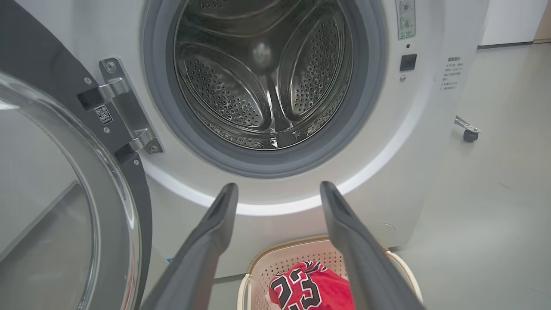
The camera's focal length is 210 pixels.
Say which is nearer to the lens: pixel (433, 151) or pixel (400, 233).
pixel (433, 151)
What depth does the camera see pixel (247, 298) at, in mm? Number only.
346
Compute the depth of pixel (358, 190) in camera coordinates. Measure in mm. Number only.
378
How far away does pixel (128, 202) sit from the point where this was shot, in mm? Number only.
169
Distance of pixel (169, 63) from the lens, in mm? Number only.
264
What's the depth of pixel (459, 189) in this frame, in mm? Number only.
659
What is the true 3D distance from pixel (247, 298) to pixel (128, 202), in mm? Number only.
277
